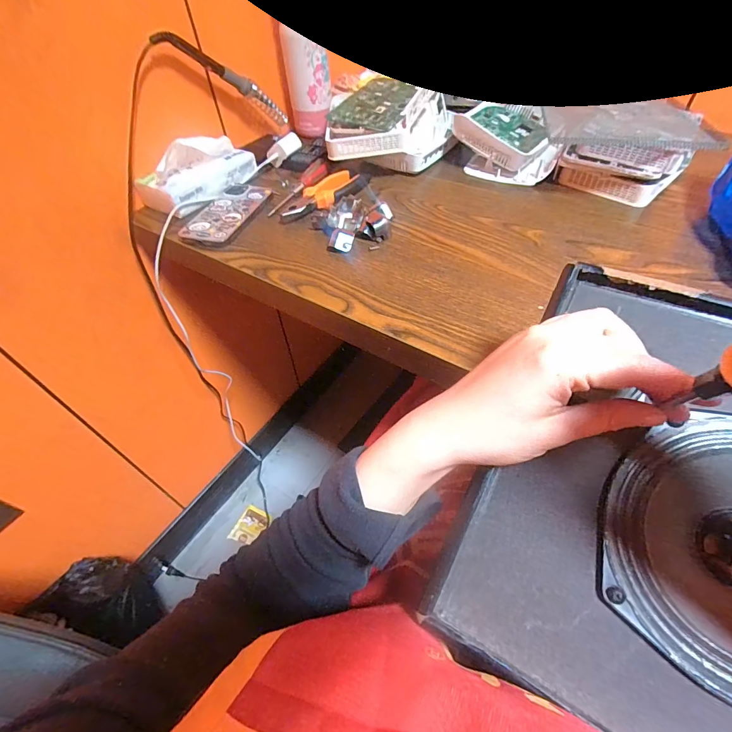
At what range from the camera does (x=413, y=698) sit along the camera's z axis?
15.2 cm

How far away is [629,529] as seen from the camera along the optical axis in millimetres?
197

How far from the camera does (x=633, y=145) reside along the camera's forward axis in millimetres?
449

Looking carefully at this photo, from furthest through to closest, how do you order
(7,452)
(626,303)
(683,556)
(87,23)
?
(7,452) → (87,23) → (626,303) → (683,556)

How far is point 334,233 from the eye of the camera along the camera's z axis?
1.438 feet

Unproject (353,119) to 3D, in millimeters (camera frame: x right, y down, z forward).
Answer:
(-17, -338, 517)

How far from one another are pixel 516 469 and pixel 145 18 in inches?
24.22

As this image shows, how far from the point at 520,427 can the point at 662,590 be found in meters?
0.107

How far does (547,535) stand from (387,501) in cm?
8.9

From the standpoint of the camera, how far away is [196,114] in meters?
0.522

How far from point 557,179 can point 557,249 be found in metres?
0.159

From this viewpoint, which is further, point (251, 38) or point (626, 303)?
point (251, 38)

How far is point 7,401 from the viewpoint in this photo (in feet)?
1.647

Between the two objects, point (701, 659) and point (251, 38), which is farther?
point (251, 38)

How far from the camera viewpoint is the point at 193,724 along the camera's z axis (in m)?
0.123

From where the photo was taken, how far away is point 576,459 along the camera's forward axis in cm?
21.2

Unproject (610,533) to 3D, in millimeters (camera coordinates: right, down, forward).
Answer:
(128, 88, 198)

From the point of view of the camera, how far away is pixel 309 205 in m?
0.488

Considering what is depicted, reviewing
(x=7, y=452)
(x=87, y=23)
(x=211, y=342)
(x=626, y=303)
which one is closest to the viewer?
(x=626, y=303)

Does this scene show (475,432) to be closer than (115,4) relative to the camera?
Yes

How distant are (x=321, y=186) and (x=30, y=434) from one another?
1.848 feet

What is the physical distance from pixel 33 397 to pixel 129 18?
1.635 ft

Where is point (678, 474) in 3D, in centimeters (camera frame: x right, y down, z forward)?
(16.5, 5.7, 19.9)
